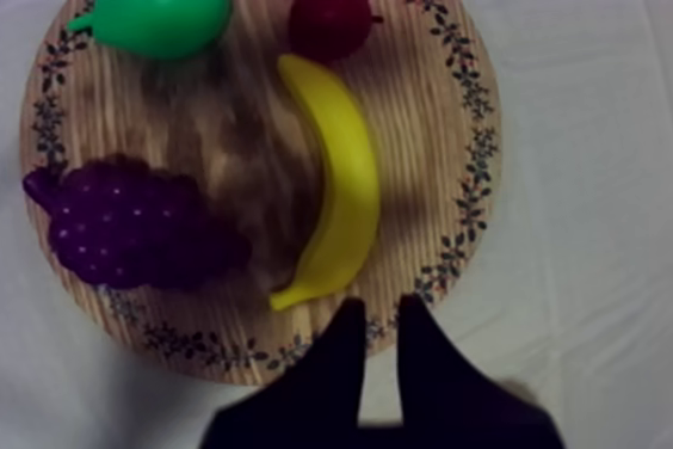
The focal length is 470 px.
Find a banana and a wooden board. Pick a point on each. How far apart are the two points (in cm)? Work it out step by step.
Banana: pixel (343, 238), depth ≈ 25.0 cm
Wooden board: pixel (198, 114), depth ≈ 24.3 cm
Offset across the image ≈ 11.0 cm
Depth offset = 25.0 - 24.3 = 0.7 cm
Total distance = √(offset across the image² + depth offset²) = √(11.0² + 0.7²) = 11.0 cm
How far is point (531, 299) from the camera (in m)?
0.341
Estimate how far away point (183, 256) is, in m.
0.214
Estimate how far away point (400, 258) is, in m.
0.289
